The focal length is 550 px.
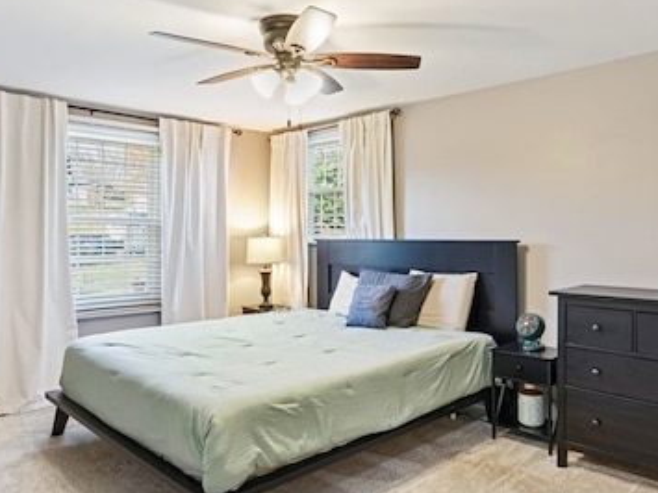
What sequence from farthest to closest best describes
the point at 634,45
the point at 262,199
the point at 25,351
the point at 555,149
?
the point at 262,199, the point at 25,351, the point at 555,149, the point at 634,45

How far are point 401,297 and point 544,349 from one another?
109 centimetres

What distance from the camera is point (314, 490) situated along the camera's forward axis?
2.92 meters

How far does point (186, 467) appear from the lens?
248 cm

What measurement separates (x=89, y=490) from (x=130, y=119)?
127 inches

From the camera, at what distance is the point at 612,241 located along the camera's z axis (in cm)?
338

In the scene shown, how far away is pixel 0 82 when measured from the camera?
14.1 ft

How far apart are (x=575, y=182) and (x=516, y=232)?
0.56 metres

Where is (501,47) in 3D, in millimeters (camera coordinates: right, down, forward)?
(1033, -1185, 3181)

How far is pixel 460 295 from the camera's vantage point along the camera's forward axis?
398 cm

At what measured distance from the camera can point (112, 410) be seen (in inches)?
120

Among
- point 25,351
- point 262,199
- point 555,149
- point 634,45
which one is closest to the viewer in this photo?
point 634,45

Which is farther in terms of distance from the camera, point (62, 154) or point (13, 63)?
point (62, 154)

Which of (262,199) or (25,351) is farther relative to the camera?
(262,199)

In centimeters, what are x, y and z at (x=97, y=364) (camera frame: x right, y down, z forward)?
(-127, 65, 327)

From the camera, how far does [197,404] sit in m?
2.44

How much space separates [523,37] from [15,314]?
13.5 ft

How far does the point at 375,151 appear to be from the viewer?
4845 mm

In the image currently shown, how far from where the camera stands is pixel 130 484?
10.1 ft

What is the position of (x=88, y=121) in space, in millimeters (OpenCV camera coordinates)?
(-1997, -1058, 4923)

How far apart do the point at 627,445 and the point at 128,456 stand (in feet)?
8.36

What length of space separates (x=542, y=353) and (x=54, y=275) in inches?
147
